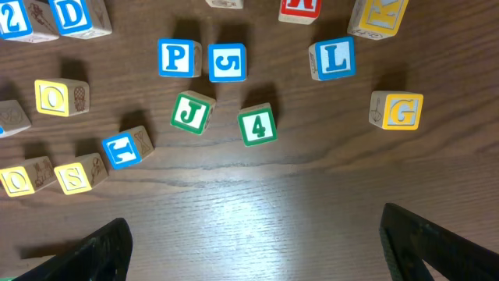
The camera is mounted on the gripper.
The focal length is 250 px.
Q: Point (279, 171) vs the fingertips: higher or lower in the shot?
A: Point (279, 171) is higher in the shot.
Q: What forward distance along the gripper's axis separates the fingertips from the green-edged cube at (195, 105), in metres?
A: Only counting the approach direction, the green-edged cube at (195, 105) is forward of the fingertip plane by 0.139 metres.
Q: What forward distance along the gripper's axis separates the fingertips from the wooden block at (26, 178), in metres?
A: Only counting the approach direction, the wooden block at (26, 178) is forward of the fingertip plane by 0.136 metres.
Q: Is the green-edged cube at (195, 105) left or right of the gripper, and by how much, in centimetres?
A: Laterally, the green-edged cube at (195, 105) lies away from the gripper tips by 4.6 centimetres to the left.
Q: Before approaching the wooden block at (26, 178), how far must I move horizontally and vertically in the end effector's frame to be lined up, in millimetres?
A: The alignment correction needed for the wooden block at (26, 178) in the gripper's frame is 219 millimetres to the left and 67 millimetres down.
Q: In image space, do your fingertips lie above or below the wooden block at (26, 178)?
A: In the picture, the fingertips are below the wooden block at (26, 178).
